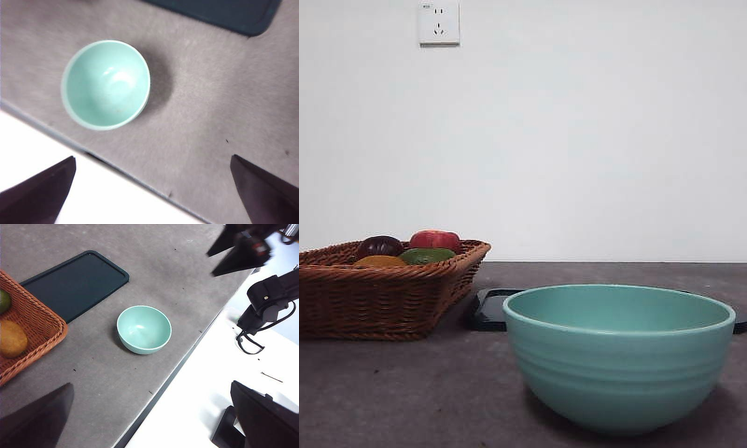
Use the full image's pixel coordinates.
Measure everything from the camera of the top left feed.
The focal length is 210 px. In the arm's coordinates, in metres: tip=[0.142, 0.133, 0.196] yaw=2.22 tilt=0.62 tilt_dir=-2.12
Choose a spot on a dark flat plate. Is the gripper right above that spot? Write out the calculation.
Dark flat plate: pixel (220, 12)
Where the gripper would land: (185, 158)
Gap right in the picture ≈ 0.055 m
Gap up in the picture ≈ 0.210 m
Picture right, in the arm's axes = (cos(yaw), sin(yaw)) = (cos(2.22), sin(2.22)) = (-0.605, 0.797)
Picture up, in the arm's axes = (-sin(yaw), cos(yaw)) = (-0.797, -0.605)
Move = gap right × picture right + gap up × picture up = 0.055 × (-0.605, 0.797) + 0.210 × (-0.797, -0.605) = (-0.201, -0.083) m
Target = tip + move = (0.142, 0.133) + (-0.201, -0.083) = (-0.059, 0.050) m
Distance to move = √((-0.201)² + (-0.083)²) = 0.217 m
Lined up (within 0.02 m)? 0.217 ≥ 0.02, so no
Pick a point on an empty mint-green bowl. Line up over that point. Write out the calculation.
Empty mint-green bowl: pixel (107, 84)
Where the gripper would land: (185, 158)
Gap right in the picture ≈ -0.118 m
Gap up in the picture ≈ 0.112 m
Picture right, in the arm's axes = (cos(yaw), sin(yaw)) = (cos(2.22), sin(2.22)) = (-0.605, 0.797)
Picture up, in the arm's axes = (-sin(yaw), cos(yaw)) = (-0.797, -0.605)
Move = gap right × picture right + gap up × picture up = -0.118 × (-0.605, 0.797) + 0.112 × (-0.797, -0.605) = (-0.018, -0.162) m
Target = tip + move = (0.142, 0.133) + (-0.018, -0.162) = (0.124, -0.029) m
Distance to move = √((-0.018)² + (-0.162)²) = 0.163 m
Lined up to begin with (within 0.02 m)? 0.163 ≥ 0.02, so no
